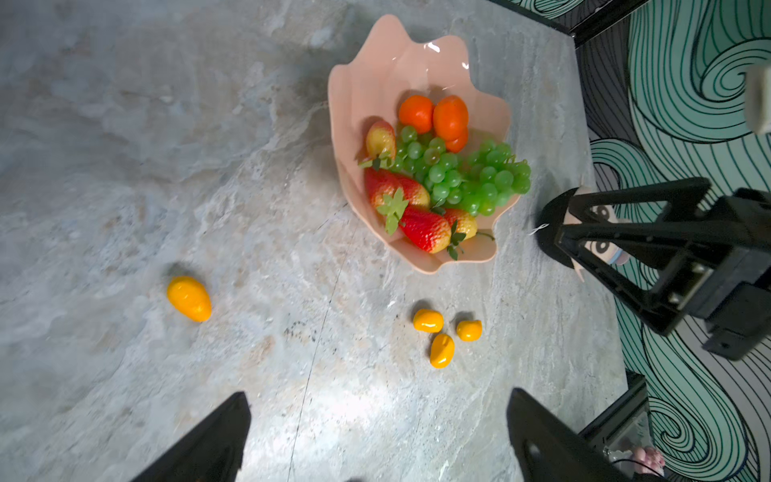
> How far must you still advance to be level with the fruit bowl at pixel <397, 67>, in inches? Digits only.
11.5
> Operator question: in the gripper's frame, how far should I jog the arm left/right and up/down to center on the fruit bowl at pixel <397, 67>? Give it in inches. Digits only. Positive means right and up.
0.8, 4.7
